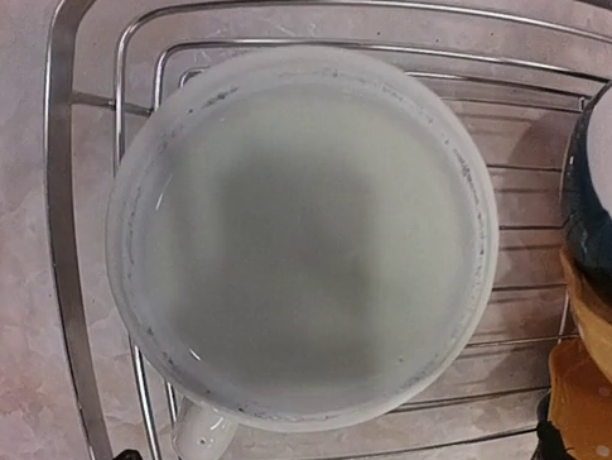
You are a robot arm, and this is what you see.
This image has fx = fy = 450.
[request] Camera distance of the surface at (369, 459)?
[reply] Roughly 24cm
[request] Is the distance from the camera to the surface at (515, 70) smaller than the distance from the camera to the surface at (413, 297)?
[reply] No
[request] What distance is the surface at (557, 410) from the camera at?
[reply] Roughly 17cm
